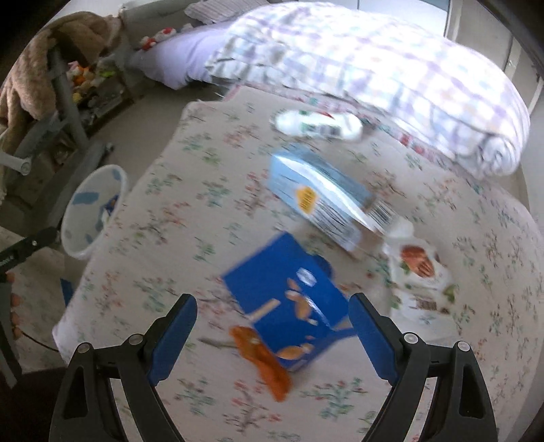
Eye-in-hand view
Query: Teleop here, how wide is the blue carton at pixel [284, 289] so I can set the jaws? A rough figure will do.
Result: 0.07 metres
